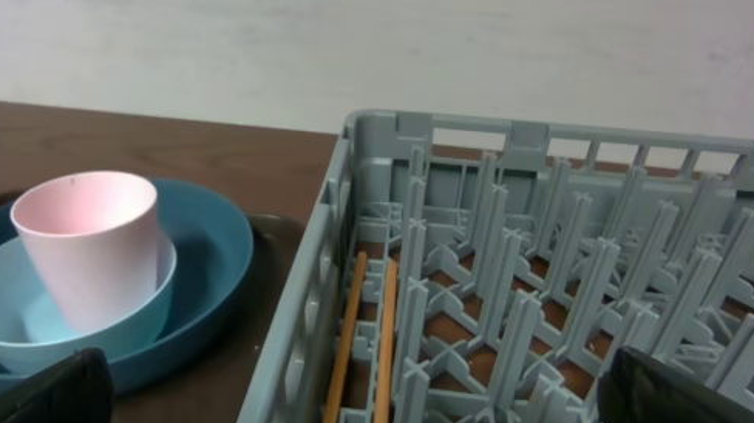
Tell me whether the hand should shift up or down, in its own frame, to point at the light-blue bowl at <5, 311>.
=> down
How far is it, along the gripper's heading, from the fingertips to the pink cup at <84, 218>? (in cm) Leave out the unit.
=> 21.0
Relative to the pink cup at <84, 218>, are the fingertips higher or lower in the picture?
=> lower
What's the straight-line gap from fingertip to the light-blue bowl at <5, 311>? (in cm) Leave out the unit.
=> 29.8
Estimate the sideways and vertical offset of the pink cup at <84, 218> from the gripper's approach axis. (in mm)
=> left by 168; down by 64
